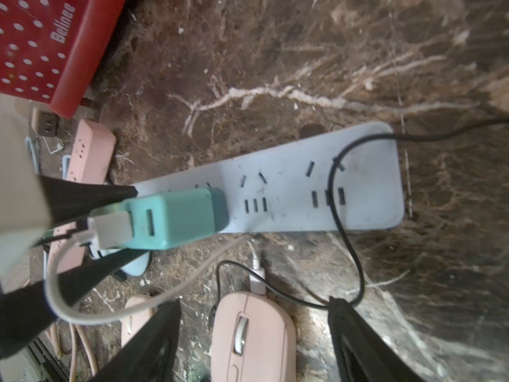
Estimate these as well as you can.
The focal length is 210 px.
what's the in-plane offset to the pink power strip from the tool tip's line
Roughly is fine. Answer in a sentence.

That's 0.19 m to the left and 0.03 m up.

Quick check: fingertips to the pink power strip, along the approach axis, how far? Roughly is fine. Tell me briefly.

About 0.18 m along the axis.

